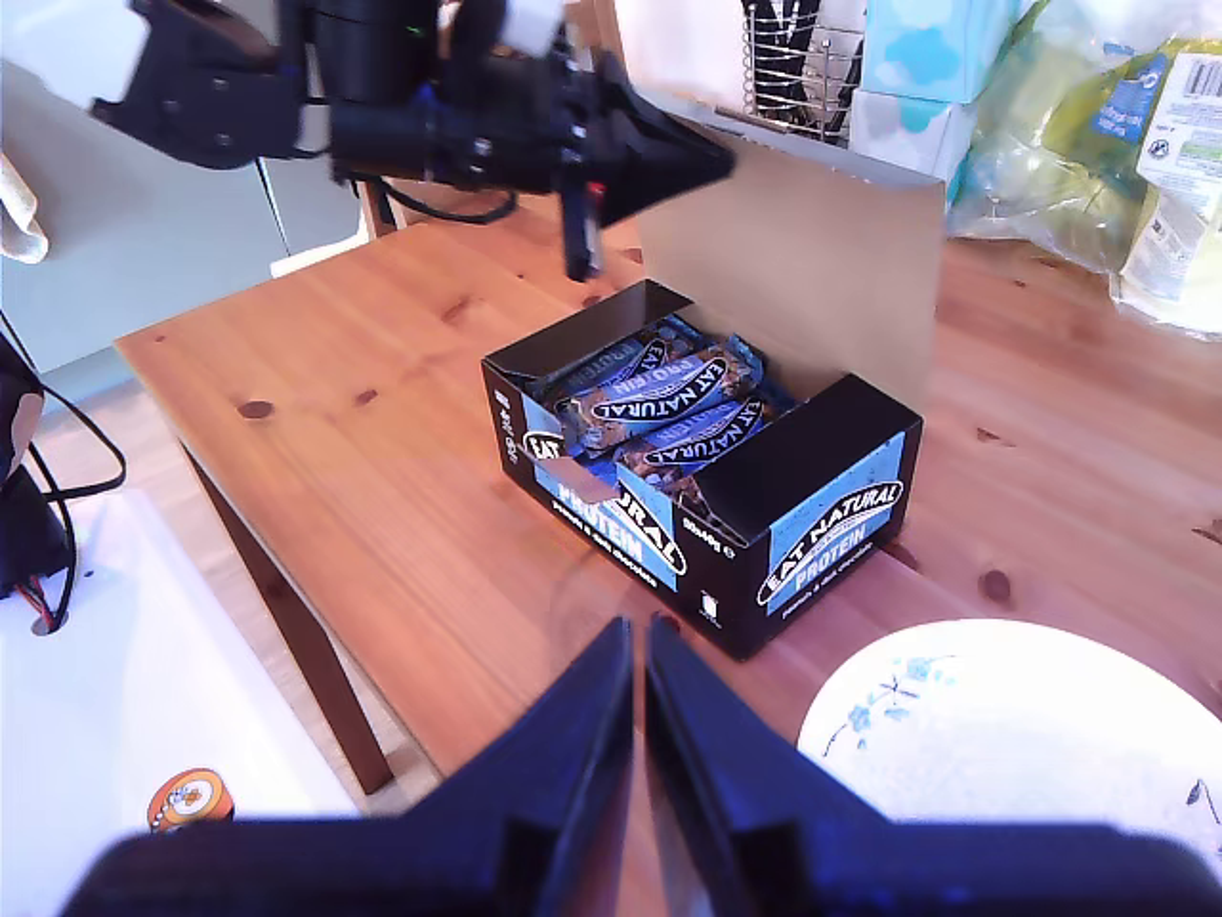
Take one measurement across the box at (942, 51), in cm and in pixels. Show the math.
Physical size ≈ 10.9 cm
Endpoints: (865, 51), (997, 51)
Size in pixels = 997 - 865 = 132 px
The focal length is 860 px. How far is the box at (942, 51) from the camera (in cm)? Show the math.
Depth = focal length * physical size / size in pixels = 860 * 10.9 / 132 = 71.0 cm
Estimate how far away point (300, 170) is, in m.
2.070
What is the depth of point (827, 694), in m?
0.405
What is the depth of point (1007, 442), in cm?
58.7
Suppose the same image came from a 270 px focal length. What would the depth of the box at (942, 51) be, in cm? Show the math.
Depth = focal length * physical size / size in pixels = 270 * 10.9 / 132 = 22.3 cm
